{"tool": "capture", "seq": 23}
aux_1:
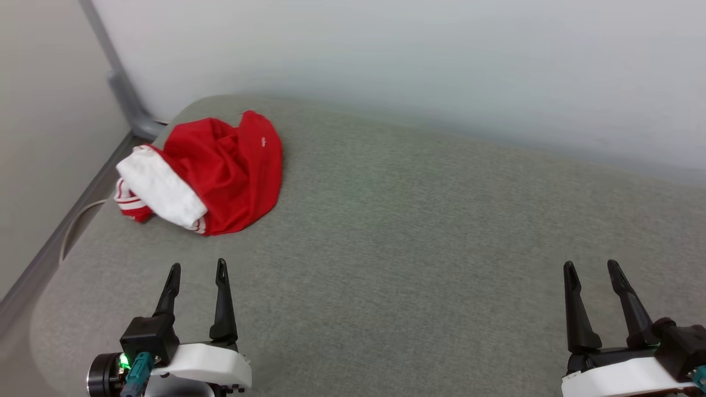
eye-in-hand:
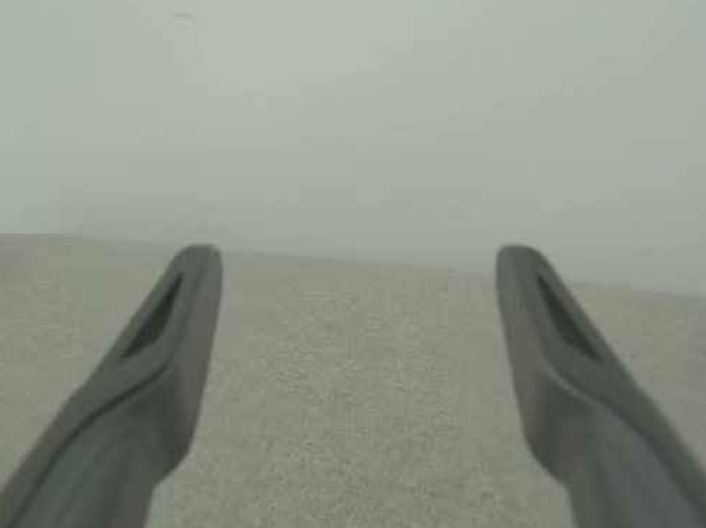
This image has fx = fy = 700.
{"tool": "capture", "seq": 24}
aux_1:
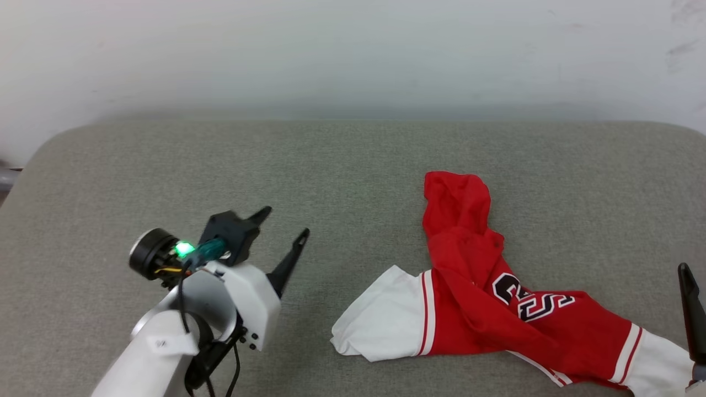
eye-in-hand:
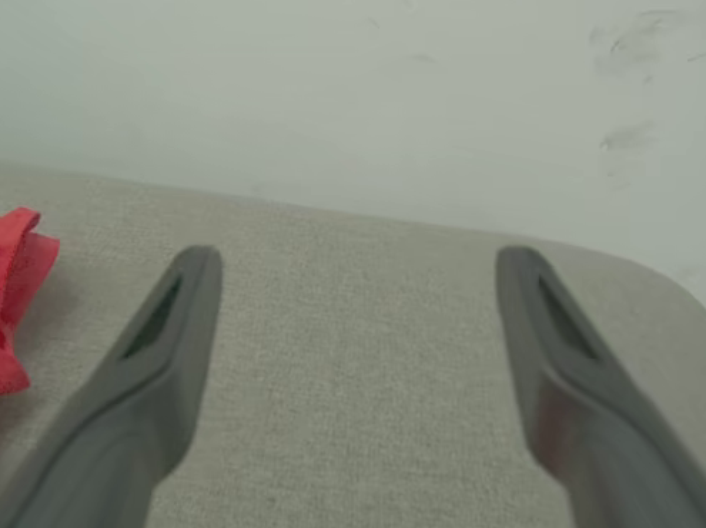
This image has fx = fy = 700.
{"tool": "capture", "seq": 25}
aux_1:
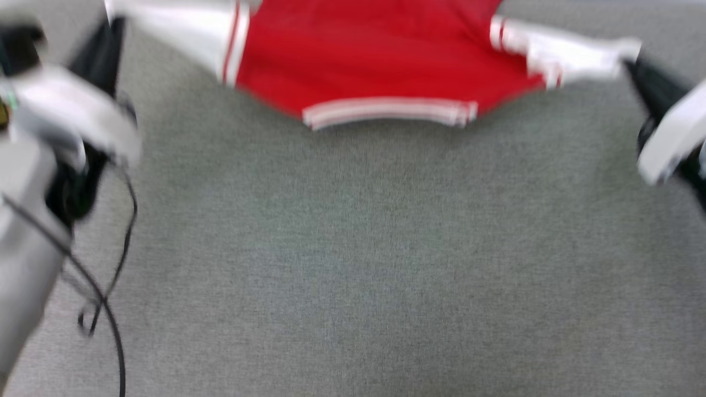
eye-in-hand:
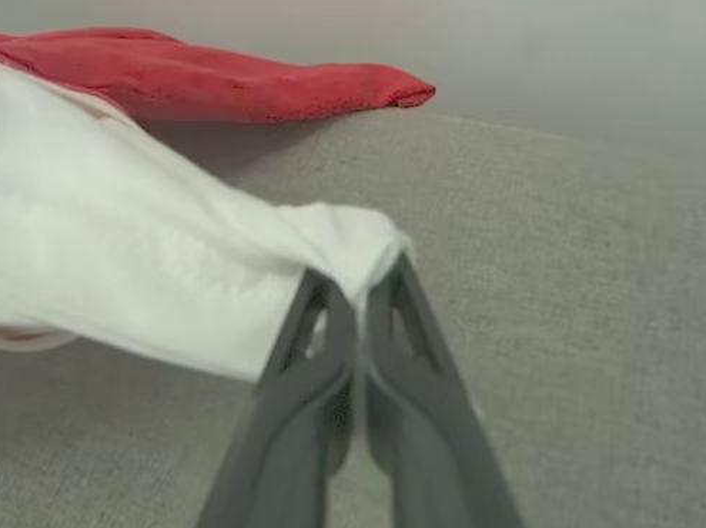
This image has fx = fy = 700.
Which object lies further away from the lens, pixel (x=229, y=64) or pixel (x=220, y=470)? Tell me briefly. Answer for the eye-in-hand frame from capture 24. The farther one is pixel (x=229, y=64).
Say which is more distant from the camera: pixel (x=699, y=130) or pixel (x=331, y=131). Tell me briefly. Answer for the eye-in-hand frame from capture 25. I think pixel (x=699, y=130).
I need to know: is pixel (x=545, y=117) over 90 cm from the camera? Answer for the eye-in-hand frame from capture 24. Nope.
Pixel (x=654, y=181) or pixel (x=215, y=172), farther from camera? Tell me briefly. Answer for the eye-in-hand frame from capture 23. The farther one is pixel (x=215, y=172).
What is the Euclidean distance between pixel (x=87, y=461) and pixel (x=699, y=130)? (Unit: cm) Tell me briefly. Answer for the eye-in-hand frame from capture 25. Around 41.7 cm.
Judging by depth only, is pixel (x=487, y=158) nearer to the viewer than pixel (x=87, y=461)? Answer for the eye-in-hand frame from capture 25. Nope.
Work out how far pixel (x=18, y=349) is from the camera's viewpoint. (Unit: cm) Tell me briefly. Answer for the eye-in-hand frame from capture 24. 33.7 cm, roughly.
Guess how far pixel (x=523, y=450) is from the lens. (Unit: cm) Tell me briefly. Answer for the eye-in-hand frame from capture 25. Looks like 21.1 cm.
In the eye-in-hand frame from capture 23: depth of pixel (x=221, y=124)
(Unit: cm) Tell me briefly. The camera is 72.0 cm from pixel (x=221, y=124).
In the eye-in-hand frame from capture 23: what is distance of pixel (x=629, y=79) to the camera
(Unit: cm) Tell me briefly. Estimated at 54.2 cm.
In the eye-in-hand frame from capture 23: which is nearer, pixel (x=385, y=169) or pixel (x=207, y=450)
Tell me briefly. That's pixel (x=207, y=450).
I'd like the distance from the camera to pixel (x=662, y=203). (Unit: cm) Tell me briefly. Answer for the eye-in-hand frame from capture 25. I'd say 27.5 cm.
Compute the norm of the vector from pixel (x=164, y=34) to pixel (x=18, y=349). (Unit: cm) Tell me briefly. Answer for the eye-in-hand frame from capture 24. That's roughly 39.2 cm.
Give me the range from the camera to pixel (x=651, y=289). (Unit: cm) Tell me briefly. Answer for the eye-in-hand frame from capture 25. About 24.7 cm from the camera.
